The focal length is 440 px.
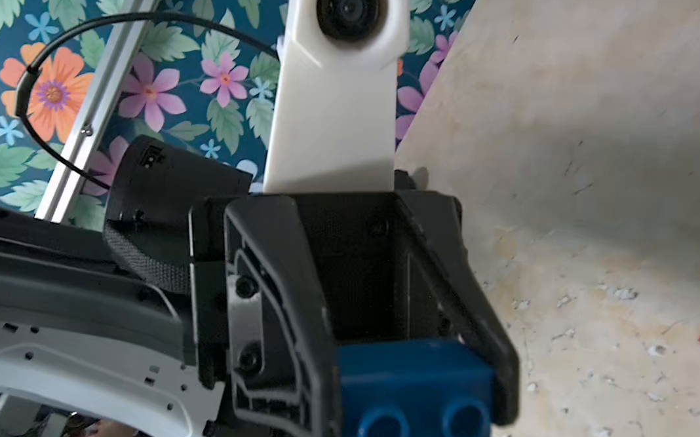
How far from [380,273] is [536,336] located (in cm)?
20.9

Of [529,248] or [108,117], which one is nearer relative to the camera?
[529,248]

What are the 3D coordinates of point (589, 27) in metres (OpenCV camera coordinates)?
(0.213, -0.156, 0.395)

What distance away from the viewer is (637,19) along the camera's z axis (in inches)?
13.63

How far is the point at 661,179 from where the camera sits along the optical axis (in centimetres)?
27.0

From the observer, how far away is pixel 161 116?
646 millimetres

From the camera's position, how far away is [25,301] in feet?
0.879

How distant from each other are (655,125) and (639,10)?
0.114 m

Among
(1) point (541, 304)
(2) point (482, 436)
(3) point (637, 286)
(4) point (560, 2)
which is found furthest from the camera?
(4) point (560, 2)

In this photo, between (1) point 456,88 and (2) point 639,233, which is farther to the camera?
(1) point 456,88

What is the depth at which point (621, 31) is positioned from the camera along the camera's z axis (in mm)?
357

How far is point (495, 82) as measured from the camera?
497 millimetres

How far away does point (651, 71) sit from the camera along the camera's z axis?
31.3 centimetres

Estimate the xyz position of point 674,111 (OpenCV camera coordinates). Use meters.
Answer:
(0.210, -0.064, 0.284)

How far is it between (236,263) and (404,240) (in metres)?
0.050

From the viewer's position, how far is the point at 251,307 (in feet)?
0.401

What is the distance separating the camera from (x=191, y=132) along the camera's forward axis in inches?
26.05

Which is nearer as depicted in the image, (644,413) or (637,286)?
(644,413)

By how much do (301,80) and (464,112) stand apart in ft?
1.417

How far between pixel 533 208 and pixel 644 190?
9.0 cm

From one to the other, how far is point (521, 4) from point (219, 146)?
442mm

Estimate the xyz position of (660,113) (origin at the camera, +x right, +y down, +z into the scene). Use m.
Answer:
(0.207, -0.065, 0.292)

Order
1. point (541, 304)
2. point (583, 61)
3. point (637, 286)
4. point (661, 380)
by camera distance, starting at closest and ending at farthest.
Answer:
point (661, 380) < point (637, 286) < point (541, 304) < point (583, 61)
